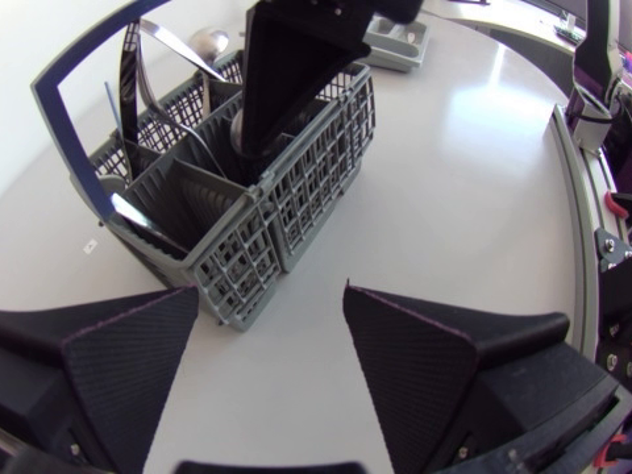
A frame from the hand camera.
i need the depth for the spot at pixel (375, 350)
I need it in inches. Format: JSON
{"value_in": 3.6}
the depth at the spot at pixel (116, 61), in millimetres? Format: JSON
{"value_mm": 495}
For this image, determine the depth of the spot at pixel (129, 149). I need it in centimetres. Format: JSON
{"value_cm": 17.3}
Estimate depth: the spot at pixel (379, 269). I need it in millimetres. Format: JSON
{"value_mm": 249}
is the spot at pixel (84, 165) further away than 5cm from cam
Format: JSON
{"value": true}
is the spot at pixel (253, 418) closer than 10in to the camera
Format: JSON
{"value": true}
